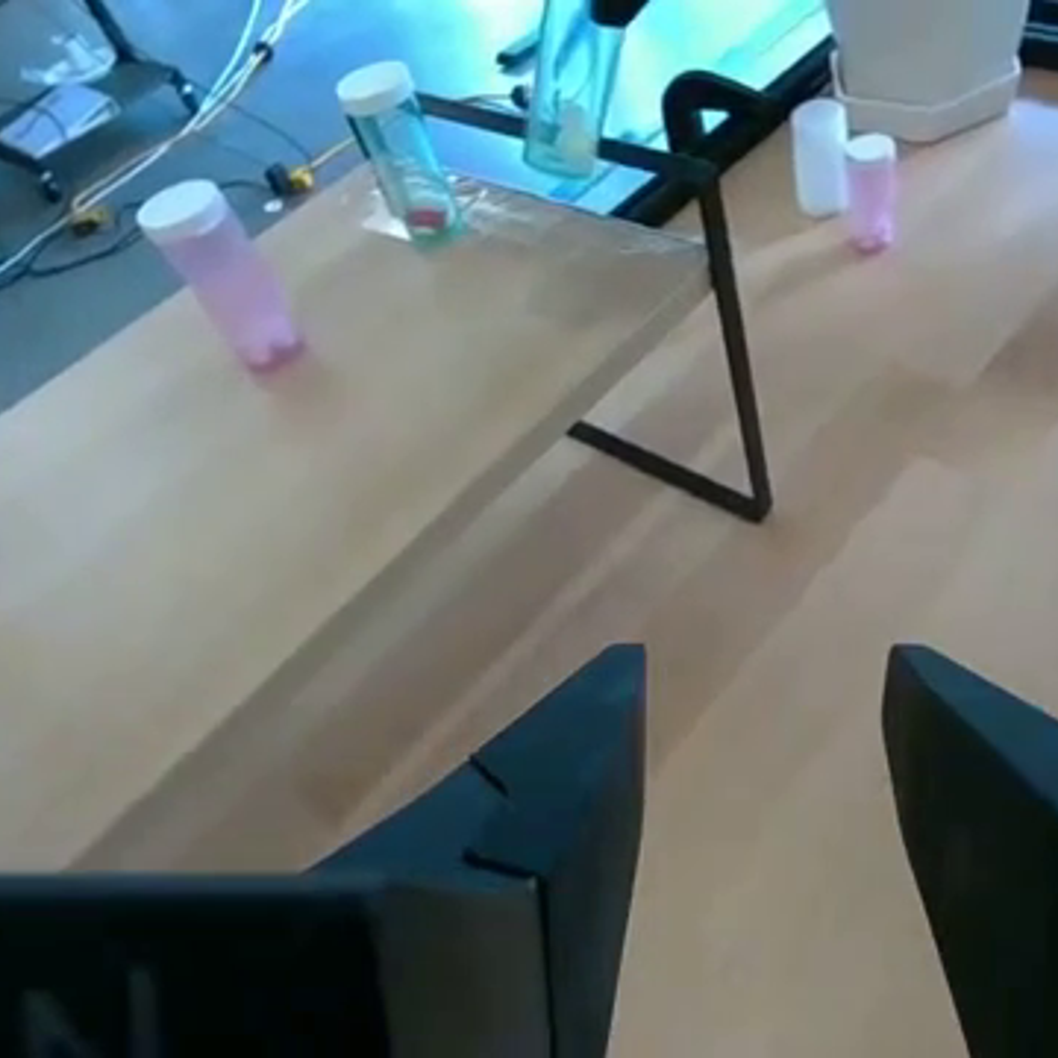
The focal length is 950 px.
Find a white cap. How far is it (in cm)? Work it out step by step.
Location: (377, 86)
Edges: (342, 100), (408, 77)
Size in the image = √((408 - 342)² + (100 - 77)²) = 70 px
True size ≈ 2.5 cm
Distance = focal length · true size / size in the image = 950 · 2.5 / 70 = 33.9 cm
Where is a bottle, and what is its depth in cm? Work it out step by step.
Location: (186, 218)
Edges: (198, 296), (260, 250)
Size in the image = √((260 - 198)² + (296 - 250)²) = 77 px
True size ≈ 2.6 cm
Distance = focal length · true size / size in the image = 950 · 2.6 / 77 = 32.1 cm
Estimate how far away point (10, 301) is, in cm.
253.1
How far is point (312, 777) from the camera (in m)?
0.404
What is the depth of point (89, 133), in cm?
297.2
